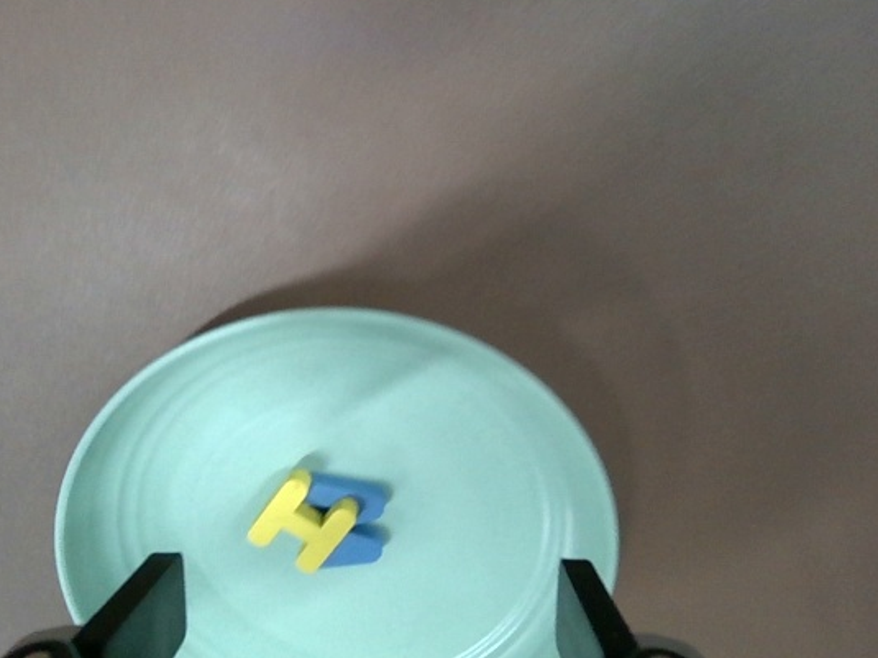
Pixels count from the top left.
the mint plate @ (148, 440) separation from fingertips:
11 centimeters
